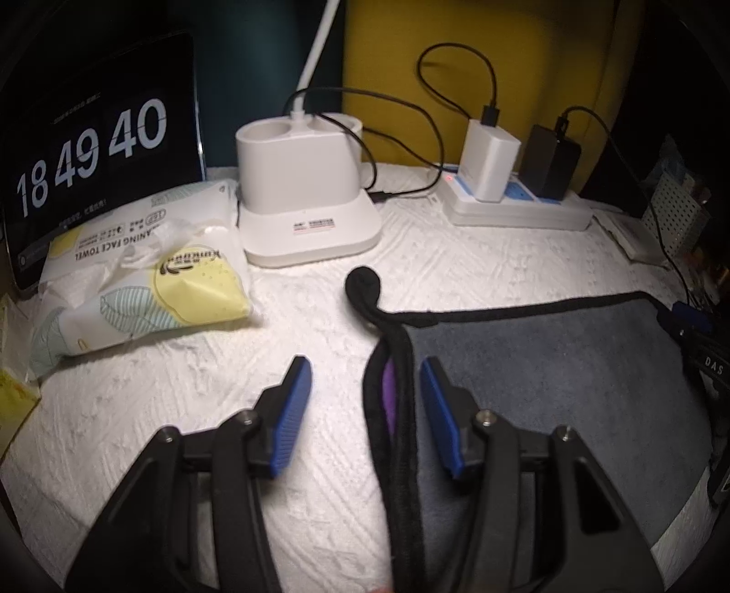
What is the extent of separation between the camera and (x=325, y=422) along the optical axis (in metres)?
0.11

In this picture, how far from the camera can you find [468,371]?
124mm

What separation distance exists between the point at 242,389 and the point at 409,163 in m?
0.25

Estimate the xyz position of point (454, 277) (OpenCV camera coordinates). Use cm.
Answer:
(5.9, -1.1, 17.3)

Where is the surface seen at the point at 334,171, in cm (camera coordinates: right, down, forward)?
(-1.9, -8.5, 18.0)

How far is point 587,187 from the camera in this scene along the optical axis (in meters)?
0.28

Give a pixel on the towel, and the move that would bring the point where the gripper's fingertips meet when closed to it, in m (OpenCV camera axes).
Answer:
[548, 374], offset (0.100, 0.008, -0.008)

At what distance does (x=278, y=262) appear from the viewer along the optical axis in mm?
168

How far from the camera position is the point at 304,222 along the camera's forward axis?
185 millimetres

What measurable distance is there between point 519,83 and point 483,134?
97mm

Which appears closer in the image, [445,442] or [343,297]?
[445,442]

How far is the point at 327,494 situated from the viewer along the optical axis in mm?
92

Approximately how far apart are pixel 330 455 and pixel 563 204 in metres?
0.29

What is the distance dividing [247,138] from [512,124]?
24.2cm

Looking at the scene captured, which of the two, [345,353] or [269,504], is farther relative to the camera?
[345,353]

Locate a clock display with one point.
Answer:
[91,146]

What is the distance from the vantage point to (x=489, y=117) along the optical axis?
17.0 centimetres

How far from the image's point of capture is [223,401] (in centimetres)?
11.2

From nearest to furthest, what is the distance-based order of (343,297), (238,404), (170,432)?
1. (170,432)
2. (238,404)
3. (343,297)

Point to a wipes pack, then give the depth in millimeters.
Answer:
(142, 274), 110 millimeters
